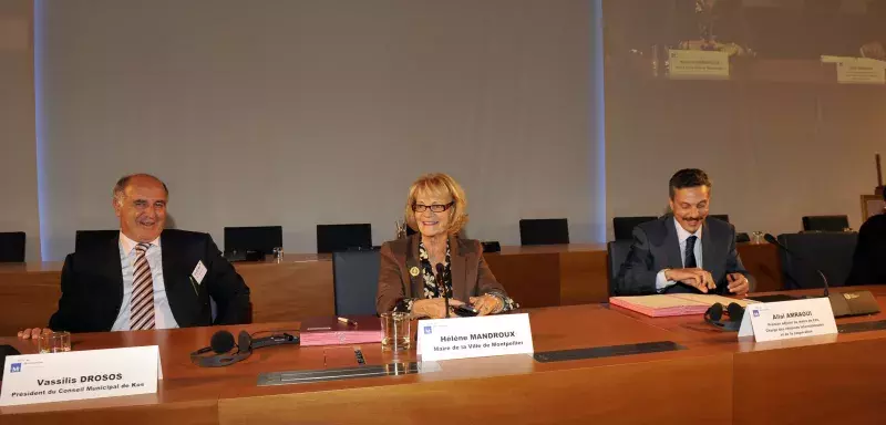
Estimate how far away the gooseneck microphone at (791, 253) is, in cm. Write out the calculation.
Edges: (763, 238), (829, 286)
True span parallel to the image plane ≈ 37.9 cm
Span in the image = √((829 − 763)² + (286 − 238)²) = 82 px
Focal length ≈ 610 px
Distance = focal length × true span ÷ span in the image = 610 × 37.9 ÷ 82 = 281.9 cm
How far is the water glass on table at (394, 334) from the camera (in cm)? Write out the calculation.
Edges: (396, 311), (396, 351)
True span parallel to the image plane ≈ 10.9 cm
Span in the image = 351 − 311 = 40 px
Distance = focal length × true span ÷ span in the image = 610 × 10.9 ÷ 40 = 166.2 cm
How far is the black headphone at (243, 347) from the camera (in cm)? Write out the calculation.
Edges: (194, 363), (291, 333)
True span parallel to the image plane ≈ 26.4 cm
Span in the image = √((291 − 194)² + (363 − 333)²) = 102 px
Distance = focal length × true span ÷ span in the image = 610 × 26.4 ÷ 102 = 157.9 cm
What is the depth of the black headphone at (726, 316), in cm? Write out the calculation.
Edges: (704, 314), (743, 314)
True span parallel to the image plane ≈ 12.0 cm
Span in the image = 743 − 704 = 39 px
Distance = focal length × true span ÷ span in the image = 610 × 12.0 ÷ 39 = 187.7 cm
